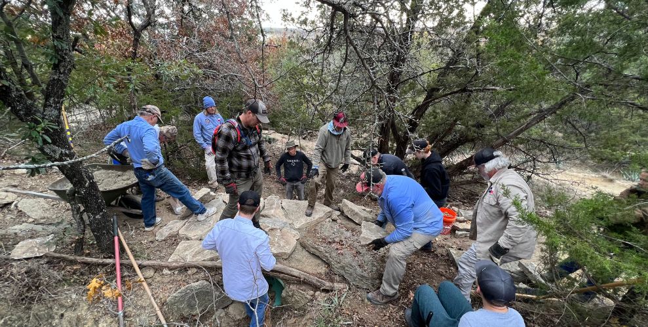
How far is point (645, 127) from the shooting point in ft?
7.55

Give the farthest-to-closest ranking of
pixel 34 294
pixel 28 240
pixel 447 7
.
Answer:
pixel 447 7
pixel 28 240
pixel 34 294

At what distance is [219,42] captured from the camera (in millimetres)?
7559

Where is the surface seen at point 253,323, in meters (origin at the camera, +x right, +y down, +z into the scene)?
(-0.77, 1.76, 2.96)

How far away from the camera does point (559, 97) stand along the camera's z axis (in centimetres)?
304

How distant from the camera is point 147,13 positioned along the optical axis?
237 inches

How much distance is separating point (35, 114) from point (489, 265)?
410cm

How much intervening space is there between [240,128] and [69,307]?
2.69 meters

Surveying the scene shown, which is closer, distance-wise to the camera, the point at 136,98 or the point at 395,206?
the point at 395,206

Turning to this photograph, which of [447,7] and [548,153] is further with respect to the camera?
[548,153]

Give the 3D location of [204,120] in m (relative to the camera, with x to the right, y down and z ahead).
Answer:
(-2.45, -0.88, 5.49)

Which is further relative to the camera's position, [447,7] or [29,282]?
[447,7]

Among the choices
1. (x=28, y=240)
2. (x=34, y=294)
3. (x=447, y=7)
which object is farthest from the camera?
(x=447, y=7)

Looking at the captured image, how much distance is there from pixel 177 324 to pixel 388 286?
240 cm

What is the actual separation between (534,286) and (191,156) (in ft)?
22.8

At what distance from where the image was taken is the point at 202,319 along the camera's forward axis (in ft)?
10.8

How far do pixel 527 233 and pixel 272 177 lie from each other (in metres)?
6.49

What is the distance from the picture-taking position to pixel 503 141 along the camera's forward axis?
17.5ft

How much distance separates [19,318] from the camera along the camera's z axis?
279cm

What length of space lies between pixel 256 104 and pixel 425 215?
2.38 meters

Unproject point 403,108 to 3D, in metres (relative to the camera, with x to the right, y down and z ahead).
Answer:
(1.64, -1.13, 5.51)

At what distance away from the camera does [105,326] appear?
113 inches

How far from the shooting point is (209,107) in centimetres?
541
